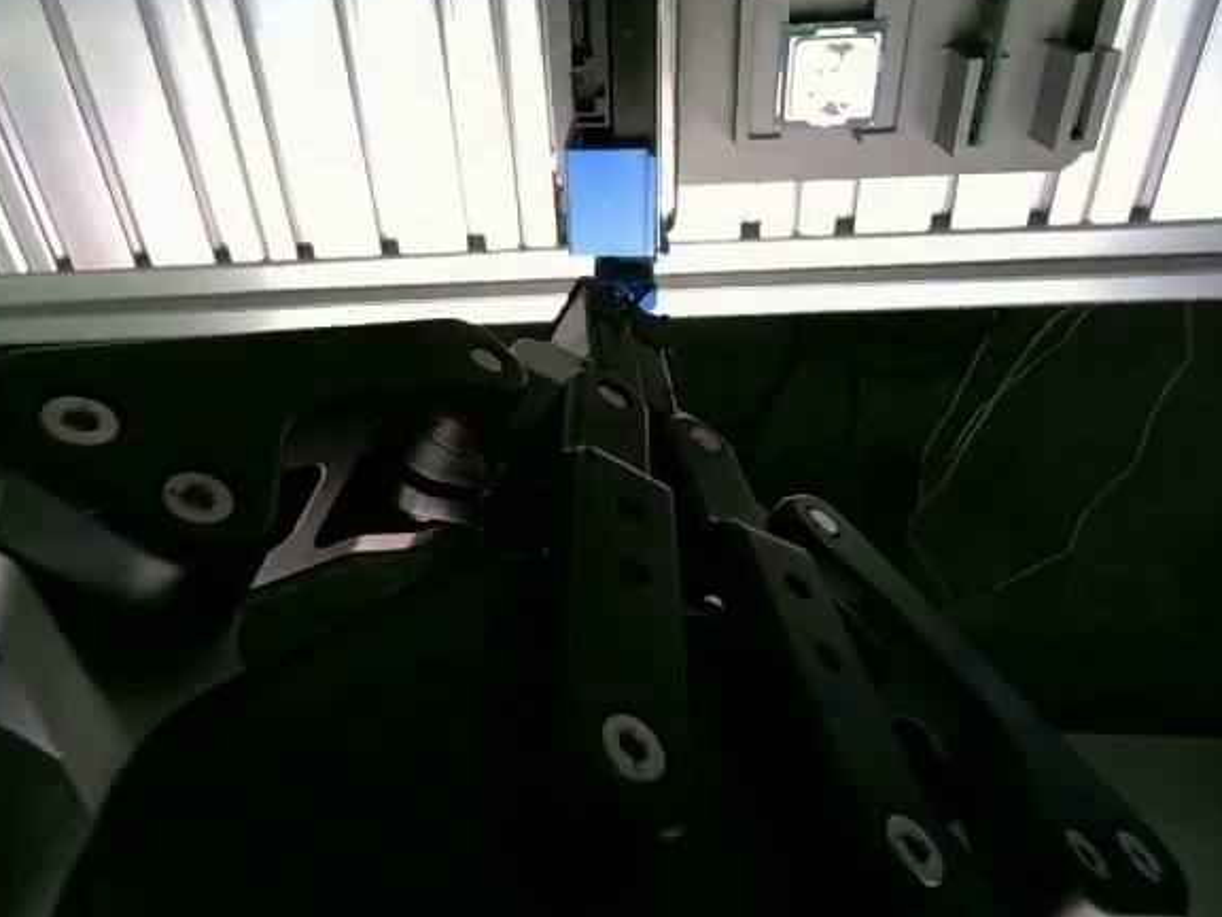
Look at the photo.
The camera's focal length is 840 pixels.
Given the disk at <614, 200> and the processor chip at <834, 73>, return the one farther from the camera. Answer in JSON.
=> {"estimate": "processor chip"}
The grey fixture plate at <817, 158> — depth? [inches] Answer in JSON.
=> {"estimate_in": 13.0}
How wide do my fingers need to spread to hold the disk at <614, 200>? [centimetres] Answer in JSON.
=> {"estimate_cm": 2.0}
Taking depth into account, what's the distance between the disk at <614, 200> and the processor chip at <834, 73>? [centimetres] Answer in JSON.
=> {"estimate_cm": 15.9}
